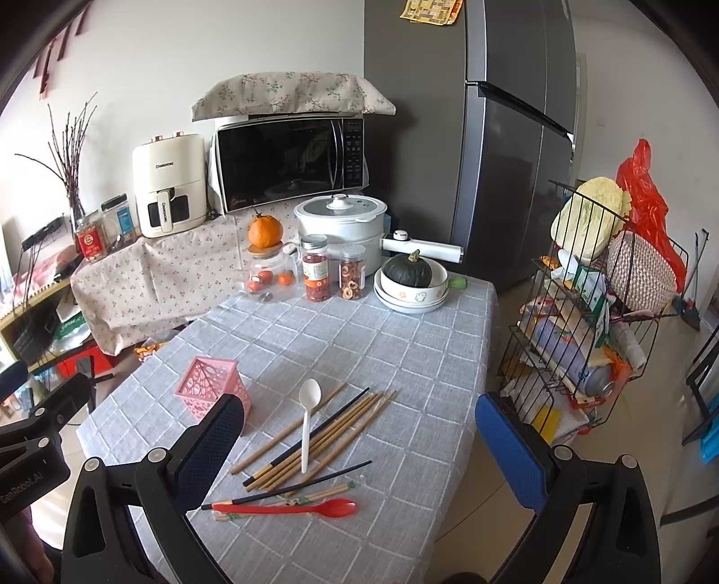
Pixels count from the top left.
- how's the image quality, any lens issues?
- It's fairly clear and evenly lit, with wide-angle distortion and dark corners.
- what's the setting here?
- A home kitchen or dining area
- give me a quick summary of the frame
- Robot grippers face a cloth-covered table with chopsticks, a red spoon, a white spoon, a pink lattice holder, jars and a white pot, with a microwave, a dark fridge and a loaded wire rack around it.
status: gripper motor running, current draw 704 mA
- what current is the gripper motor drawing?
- The gripper motor is drawing 704 mA.
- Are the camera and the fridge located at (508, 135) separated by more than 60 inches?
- No
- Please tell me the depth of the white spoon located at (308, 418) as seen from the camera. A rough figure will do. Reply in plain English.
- Approximately 15 inches.
